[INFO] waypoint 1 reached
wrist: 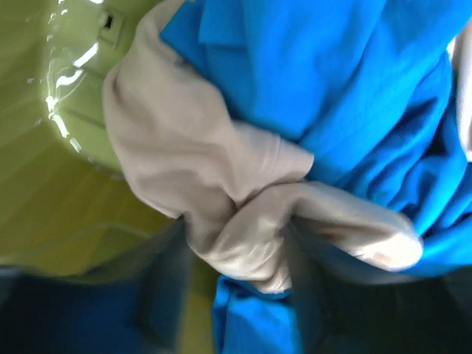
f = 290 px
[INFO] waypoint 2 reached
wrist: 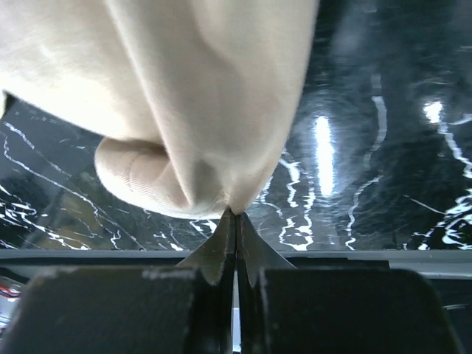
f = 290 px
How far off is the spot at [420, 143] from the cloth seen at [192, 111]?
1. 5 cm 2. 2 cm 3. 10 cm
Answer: 3.
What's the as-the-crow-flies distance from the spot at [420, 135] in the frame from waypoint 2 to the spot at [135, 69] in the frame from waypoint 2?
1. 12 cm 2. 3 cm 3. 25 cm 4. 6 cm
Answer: 1.
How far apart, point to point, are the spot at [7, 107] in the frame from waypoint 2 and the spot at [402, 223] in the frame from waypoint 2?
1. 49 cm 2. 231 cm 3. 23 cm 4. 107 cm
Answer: 3.
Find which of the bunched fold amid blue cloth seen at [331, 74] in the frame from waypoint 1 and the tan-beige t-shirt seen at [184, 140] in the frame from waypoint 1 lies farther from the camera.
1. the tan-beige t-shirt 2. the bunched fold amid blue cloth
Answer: 1.
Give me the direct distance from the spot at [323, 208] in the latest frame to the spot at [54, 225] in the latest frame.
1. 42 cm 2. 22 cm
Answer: 2.
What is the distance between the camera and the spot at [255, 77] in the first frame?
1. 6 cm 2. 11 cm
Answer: 2.
